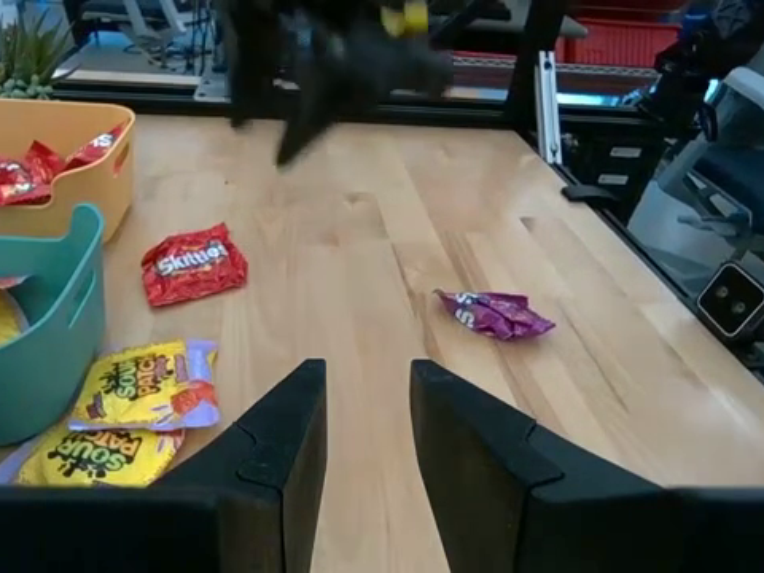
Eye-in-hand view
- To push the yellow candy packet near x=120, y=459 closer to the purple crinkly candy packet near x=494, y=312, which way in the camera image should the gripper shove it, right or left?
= right
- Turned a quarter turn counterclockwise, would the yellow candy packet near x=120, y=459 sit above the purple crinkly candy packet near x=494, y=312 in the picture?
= no
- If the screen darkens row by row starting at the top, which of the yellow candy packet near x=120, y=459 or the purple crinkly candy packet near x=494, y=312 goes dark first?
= the purple crinkly candy packet
